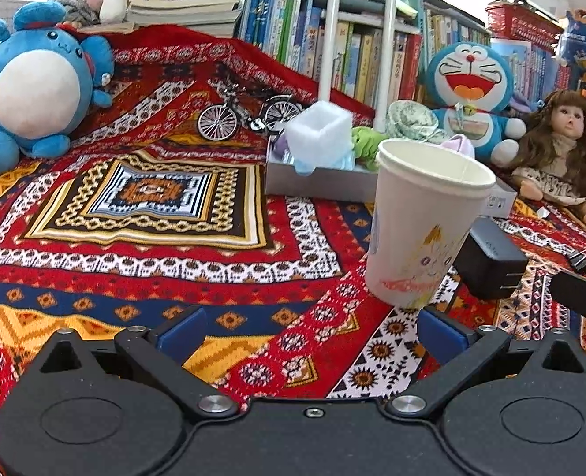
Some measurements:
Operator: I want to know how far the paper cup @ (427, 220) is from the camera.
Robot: The depth is 16.9 cm.
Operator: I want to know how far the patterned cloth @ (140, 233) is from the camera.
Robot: The depth is 24.6 cm.
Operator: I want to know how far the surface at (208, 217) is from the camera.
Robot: The depth is 28.1 cm.
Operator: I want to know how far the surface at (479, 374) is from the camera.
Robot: The depth is 6.9 cm.
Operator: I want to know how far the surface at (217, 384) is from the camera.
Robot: The depth is 14.7 cm.
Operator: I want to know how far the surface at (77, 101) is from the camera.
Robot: The depth is 38.3 cm.
